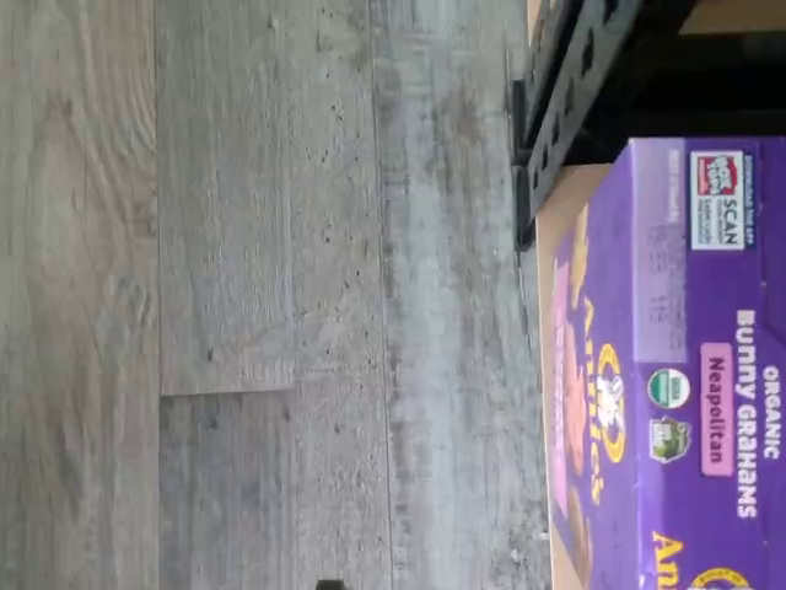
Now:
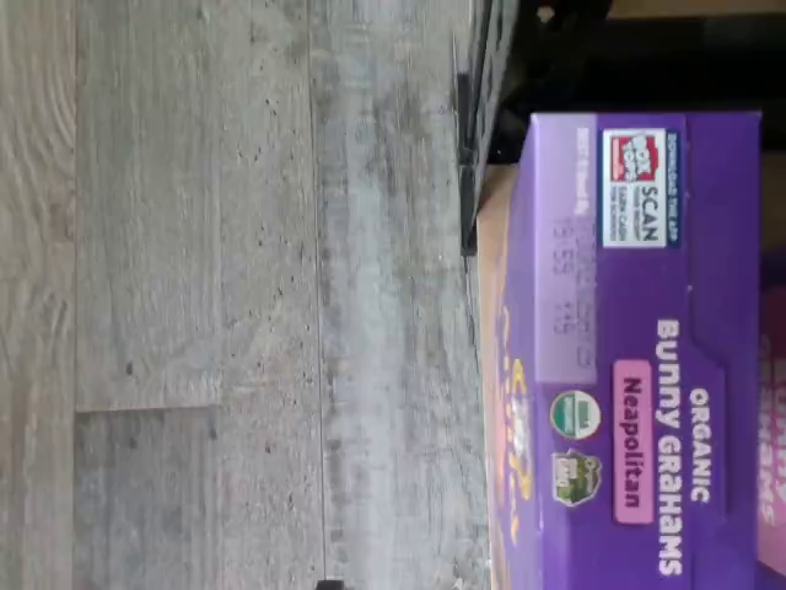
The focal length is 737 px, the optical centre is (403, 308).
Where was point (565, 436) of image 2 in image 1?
[660, 406]
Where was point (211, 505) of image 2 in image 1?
[286, 480]
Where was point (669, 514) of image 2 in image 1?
[746, 468]
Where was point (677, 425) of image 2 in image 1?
[753, 397]
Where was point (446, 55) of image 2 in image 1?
[500, 62]
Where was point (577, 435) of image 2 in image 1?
[670, 405]
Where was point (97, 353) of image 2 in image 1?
[180, 341]
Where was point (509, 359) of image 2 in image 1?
[593, 344]
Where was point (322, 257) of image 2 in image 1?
[385, 252]
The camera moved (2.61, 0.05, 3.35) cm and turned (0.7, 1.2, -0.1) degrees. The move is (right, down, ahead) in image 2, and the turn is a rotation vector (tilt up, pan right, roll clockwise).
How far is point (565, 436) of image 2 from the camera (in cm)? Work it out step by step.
In image 1: (660, 406)
Lens distortion: small
Corrected for the turn = (660, 406) rotated by (-0.7, -1.2, 0.1) degrees = (643, 415)
Parallax in x = 643 - 565 = 78 px
Pixels from centre = 643 - 403 = 240 px
Depth = (focal length * move right - pixels from centre * move ahead) / parallax = (737 * 2.61 - 240 * 3.35) / 78 = (1923.57 - 804) / 78 = 1119.57 / 78 = 14.4 cm
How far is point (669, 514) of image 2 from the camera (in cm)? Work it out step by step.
In image 1: (746, 468)
Lens distortion: small
Corrected for the turn = (746, 468) rotated by (-0.7, -1.2, 0.1) degrees = (728, 476)
Parallax in x = 728 - 669 = 59 px
Pixels from centre = 728 - 403 = 325 px
Depth = (focal length * move right - pixels from centre * move ahead) / parallax = (737 * 2.61 - 325 * 3.35) / 59 = (1923.57 - 1088.75) / 59 = 834.82 / 59 = 14.1 cm
